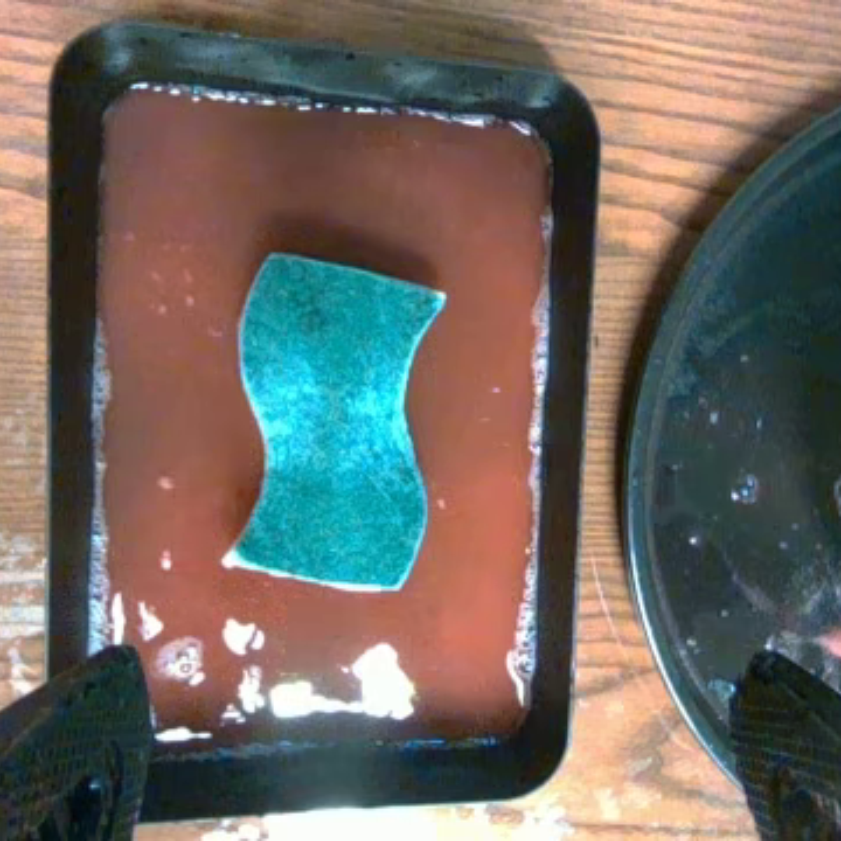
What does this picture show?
It shows a teal scouring sponge in a black tray holding reddish-brown liquid, with a round dark dish or pan beside it and gripper fingers at the bottom.
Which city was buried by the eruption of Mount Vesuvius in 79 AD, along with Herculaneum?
Pompeii
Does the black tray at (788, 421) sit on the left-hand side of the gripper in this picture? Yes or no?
No
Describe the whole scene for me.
A dark rectangular tray filled with reddish-brown liquid rests on a worn wooden surface, with a curvy teal sponge in the middle of it. Part of a round, dark, shiny pan or dish is visible on the right. Two black textured gripper fingers reach in from the bottom corners, and bright reflections shine on the liquid.
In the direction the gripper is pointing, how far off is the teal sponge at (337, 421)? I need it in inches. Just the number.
7.6
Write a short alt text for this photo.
A wavy teal sponge sits in a dark rectangular tray of reddish-brown liquid on a wooden surface.
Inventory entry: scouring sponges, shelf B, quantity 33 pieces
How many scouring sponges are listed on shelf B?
The entry lists 33 pieces.
